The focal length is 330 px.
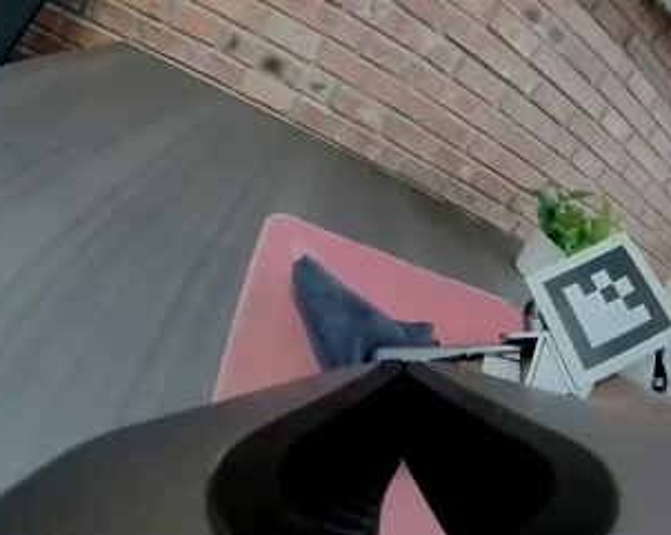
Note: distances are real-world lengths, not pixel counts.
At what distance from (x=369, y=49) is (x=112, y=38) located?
20.83 inches

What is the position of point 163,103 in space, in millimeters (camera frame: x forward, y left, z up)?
(449, 267, 233)

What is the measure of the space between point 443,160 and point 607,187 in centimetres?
48.2

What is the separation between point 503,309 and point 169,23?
0.789 meters

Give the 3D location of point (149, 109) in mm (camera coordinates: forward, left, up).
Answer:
(421, 269, 209)

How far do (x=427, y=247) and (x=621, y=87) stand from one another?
0.618 metres

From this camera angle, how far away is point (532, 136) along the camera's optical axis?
61.6cm

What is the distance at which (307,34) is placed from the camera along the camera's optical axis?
526 millimetres

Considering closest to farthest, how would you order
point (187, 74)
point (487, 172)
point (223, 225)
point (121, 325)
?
point (121, 325) < point (223, 225) < point (187, 74) < point (487, 172)

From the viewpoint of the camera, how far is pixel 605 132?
0.590m

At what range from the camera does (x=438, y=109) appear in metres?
0.598

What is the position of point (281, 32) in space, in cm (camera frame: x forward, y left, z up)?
(52.6, 11.6, 42.5)

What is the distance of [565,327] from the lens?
143mm

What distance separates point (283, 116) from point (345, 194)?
0.244 metres

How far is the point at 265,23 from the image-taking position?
517 millimetres

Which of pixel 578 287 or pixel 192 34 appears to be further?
pixel 192 34

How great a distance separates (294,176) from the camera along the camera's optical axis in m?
0.483

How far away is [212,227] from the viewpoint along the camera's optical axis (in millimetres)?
330

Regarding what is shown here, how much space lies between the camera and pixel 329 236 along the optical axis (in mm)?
414

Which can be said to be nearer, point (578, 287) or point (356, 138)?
point (578, 287)

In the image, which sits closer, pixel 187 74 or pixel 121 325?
pixel 121 325

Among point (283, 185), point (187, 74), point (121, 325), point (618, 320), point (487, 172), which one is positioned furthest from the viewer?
point (487, 172)

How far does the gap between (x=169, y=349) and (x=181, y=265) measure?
7.9 centimetres
